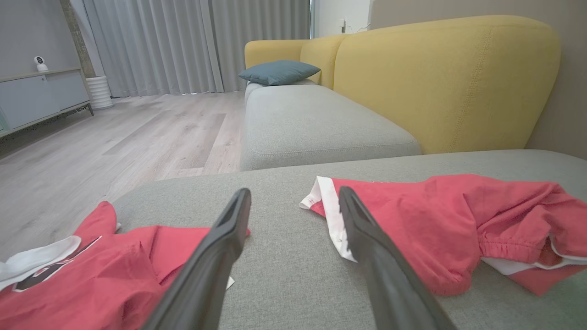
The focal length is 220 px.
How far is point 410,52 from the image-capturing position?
30.57 inches

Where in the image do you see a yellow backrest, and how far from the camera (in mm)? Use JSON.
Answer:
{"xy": [450, 78], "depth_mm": 619}

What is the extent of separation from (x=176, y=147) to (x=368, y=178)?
4.857 feet

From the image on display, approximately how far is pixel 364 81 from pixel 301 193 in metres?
0.965

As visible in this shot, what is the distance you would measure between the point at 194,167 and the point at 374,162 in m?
1.084

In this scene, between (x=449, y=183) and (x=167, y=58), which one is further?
(x=167, y=58)

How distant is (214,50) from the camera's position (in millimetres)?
3201

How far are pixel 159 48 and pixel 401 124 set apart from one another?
359.6 centimetres

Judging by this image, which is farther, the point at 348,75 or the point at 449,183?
the point at 348,75

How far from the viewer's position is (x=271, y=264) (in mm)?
248

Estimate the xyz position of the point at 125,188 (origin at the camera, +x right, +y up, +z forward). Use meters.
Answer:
(-0.832, -0.067, 1.085)

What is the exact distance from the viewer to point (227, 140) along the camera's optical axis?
1653 millimetres

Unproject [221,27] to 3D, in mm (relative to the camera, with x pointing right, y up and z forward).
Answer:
(-1021, 2098, 3117)

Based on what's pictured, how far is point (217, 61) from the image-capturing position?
3.289 meters

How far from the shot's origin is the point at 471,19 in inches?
23.66

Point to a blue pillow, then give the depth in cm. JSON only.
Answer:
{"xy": [279, 72], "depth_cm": 161.1}

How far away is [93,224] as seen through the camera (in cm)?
29.7

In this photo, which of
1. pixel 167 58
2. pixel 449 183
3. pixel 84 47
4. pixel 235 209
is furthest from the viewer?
pixel 167 58

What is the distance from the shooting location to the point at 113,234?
270 mm
